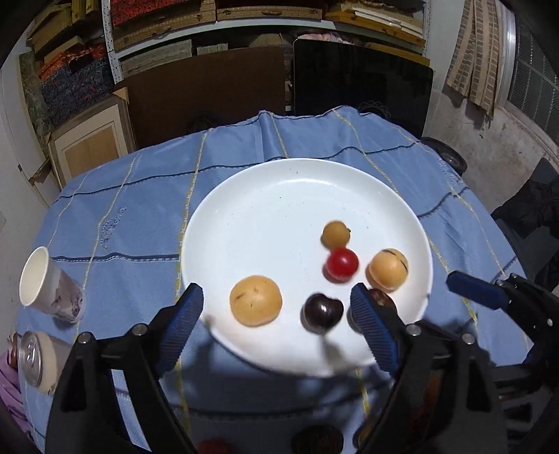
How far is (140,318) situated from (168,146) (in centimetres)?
34.5

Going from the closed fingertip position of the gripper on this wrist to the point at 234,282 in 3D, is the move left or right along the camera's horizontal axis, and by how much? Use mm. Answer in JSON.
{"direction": "left", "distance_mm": 40}

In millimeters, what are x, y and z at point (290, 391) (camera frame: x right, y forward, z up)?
(12, 143, -136)

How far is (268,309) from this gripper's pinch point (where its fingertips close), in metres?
0.043

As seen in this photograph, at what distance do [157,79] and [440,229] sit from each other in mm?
1233

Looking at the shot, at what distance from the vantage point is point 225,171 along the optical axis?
0.324 meters

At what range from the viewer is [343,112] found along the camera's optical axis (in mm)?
424

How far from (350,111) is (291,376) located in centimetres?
51.0

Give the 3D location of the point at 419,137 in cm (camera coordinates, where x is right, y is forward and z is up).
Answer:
(105.2, 121.1, 68.5)

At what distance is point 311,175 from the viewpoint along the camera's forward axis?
0.932 feet

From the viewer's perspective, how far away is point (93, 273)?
20.7cm

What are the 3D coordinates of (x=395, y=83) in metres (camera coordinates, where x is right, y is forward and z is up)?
(0.718, 0.921, 0.882)

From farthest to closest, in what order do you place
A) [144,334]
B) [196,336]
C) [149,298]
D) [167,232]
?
[167,232] → [149,298] → [196,336] → [144,334]

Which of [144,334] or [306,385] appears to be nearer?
[144,334]

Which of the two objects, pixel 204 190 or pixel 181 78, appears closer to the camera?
pixel 204 190

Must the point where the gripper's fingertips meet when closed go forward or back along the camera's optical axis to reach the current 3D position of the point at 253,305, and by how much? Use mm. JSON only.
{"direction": "forward", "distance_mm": 28}

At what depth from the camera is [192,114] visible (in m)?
0.943

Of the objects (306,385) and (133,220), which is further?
(133,220)

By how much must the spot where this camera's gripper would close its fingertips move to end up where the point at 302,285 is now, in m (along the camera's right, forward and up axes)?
(0.026, 0.073, -0.019)

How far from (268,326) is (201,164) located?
28.4 centimetres

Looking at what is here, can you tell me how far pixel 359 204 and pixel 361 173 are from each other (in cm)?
4.3

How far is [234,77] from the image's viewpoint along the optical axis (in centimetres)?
86.4

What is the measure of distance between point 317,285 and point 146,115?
1169mm

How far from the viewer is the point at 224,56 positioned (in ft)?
2.538

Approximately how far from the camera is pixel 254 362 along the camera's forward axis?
0.433ft

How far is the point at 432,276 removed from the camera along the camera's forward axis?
167 millimetres

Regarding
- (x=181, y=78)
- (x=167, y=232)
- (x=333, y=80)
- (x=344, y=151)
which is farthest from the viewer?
(x=333, y=80)
